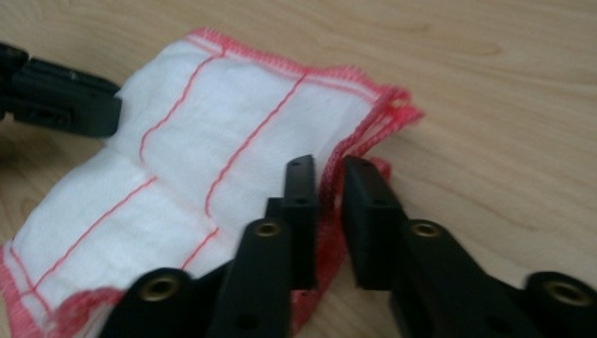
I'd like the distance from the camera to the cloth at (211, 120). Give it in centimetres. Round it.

13 centimetres

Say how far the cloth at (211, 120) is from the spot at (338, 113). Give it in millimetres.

54 millimetres

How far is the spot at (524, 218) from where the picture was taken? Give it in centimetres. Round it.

12 centimetres

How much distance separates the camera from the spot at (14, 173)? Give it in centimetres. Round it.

18 centimetres

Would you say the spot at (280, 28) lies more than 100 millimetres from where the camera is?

yes

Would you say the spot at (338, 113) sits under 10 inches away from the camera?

yes

